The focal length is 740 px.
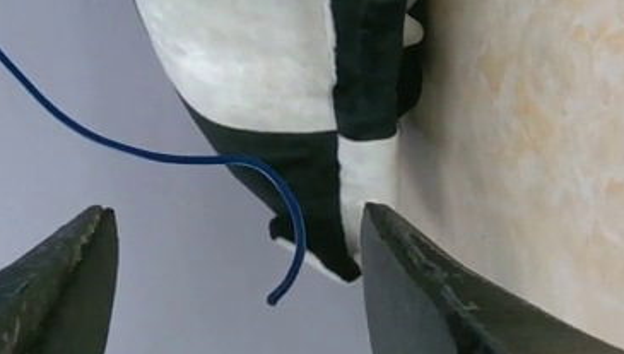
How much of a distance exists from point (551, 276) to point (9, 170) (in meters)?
0.571

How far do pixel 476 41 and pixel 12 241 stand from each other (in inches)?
21.64

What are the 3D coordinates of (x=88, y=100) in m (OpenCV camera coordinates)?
(-0.241, -0.082, 0.775)

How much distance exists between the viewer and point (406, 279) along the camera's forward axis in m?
0.108

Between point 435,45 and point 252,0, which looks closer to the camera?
point 252,0

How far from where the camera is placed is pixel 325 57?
44.8cm

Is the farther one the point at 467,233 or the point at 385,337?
the point at 467,233

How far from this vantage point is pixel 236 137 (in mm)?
531

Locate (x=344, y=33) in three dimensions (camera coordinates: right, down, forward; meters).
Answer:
(0.018, -0.084, 0.429)

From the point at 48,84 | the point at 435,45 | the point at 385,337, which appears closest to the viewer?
the point at 385,337

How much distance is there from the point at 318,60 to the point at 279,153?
10.7 centimetres

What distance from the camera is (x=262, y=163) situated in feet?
1.788

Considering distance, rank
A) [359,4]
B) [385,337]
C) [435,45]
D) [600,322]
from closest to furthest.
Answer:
1. [385,337]
2. [600,322]
3. [359,4]
4. [435,45]

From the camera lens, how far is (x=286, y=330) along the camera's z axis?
81.8 cm

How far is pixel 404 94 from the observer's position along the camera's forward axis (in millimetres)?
521

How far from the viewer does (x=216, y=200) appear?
799mm

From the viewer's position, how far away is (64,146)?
2.537 feet

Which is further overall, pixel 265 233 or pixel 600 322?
pixel 265 233

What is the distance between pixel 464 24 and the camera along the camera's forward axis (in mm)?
457

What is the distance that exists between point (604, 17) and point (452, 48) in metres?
0.187

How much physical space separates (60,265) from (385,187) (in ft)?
1.481

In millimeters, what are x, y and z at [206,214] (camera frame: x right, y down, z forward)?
(-116, 40, 798)
